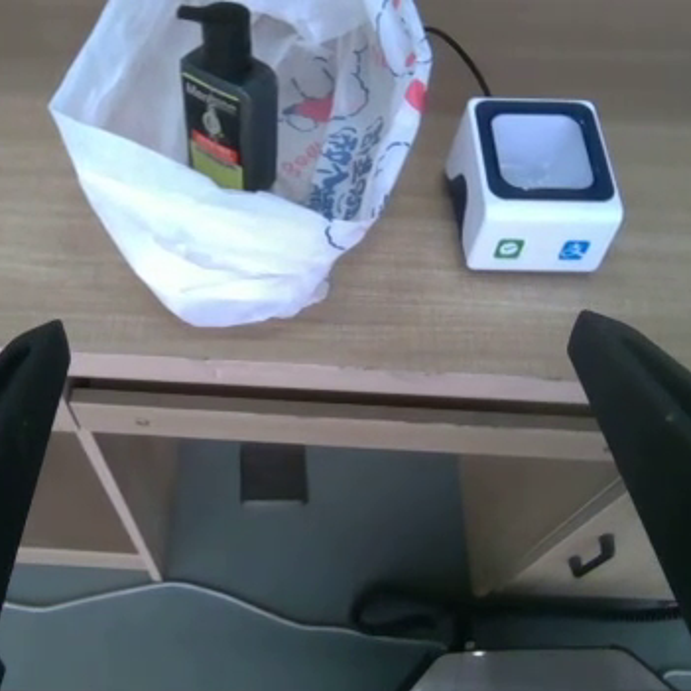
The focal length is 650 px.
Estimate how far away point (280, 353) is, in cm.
41.1
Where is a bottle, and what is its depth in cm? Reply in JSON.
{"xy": [227, 77], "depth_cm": 40.6}
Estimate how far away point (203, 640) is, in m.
0.980
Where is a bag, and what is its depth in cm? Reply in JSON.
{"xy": [231, 252], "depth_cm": 38.5}
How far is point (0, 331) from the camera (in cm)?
41.6
